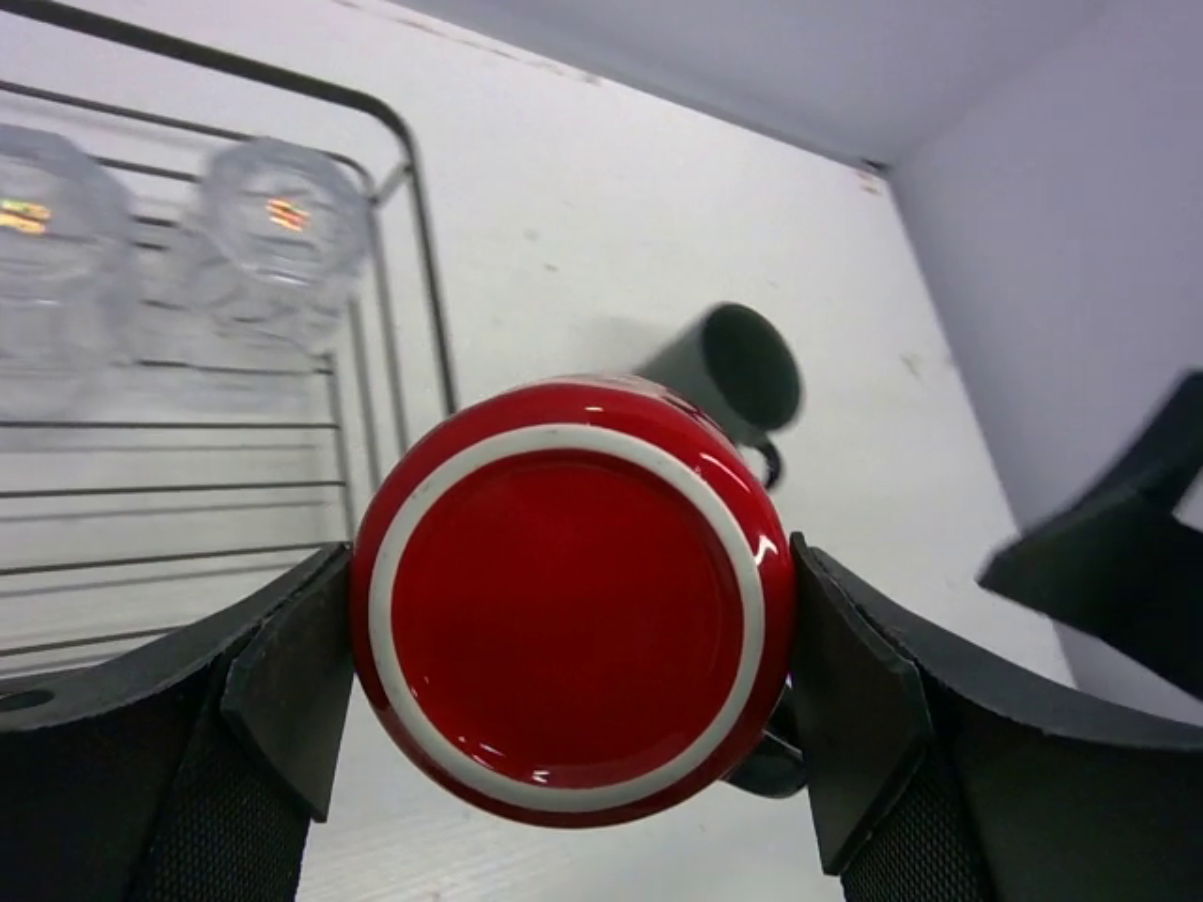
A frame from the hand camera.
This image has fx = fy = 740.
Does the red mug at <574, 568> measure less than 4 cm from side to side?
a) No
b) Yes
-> a)
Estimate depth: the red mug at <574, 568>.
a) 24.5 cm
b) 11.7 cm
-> b)
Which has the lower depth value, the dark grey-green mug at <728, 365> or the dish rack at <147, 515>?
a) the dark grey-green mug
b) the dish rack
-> b)
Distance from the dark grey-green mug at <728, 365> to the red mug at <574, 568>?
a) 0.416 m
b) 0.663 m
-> a)
